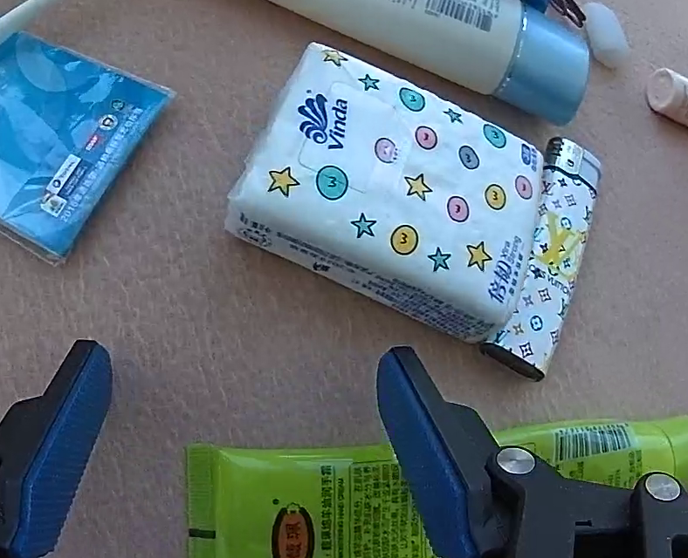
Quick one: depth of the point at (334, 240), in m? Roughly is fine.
It's about 0.12 m away.
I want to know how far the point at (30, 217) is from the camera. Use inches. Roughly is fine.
Somewhere near 5 in.
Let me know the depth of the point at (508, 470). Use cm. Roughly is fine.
It's 8 cm away.
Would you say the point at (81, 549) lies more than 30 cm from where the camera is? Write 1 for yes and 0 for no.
0
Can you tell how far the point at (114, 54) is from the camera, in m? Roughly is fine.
Approximately 0.14 m.
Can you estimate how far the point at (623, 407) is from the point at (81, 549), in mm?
It comes to 167 mm.
